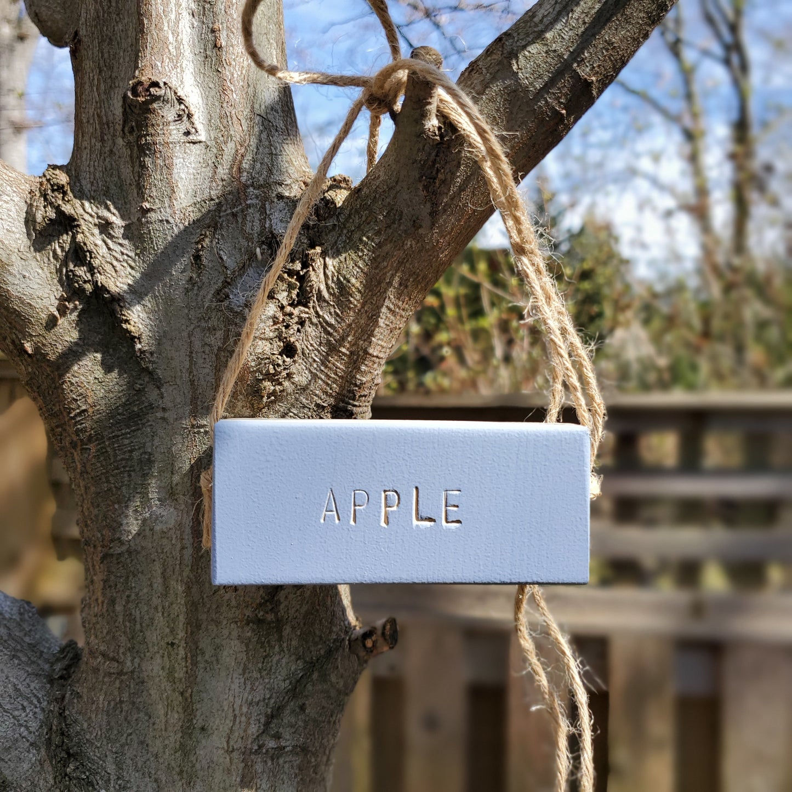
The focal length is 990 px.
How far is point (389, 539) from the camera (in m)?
0.392
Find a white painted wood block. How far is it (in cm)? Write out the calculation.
Position in the image: (398, 501)
Opposite edges: (215, 501), (588, 505)
Size in the image = √((588 − 215)² + (505 − 501)²) = 373 px
Actual size ≈ 14.9 cm
Distance = focal length × actual size / size in the image = 990 × 14.9 / 373 = 39.5 cm
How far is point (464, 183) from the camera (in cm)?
41.4
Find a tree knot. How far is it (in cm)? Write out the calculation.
Position in the image: (158, 113)
Opposite edges: (124, 96), (202, 138)
Size in the image = √((202 − 124)² + (138 − 96)²) = 89 px
Actual size ≈ 3.9 cm
Distance = focal length × actual size / size in the image = 990 × 3.9 / 89 = 43.4 cm
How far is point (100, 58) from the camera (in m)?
0.452
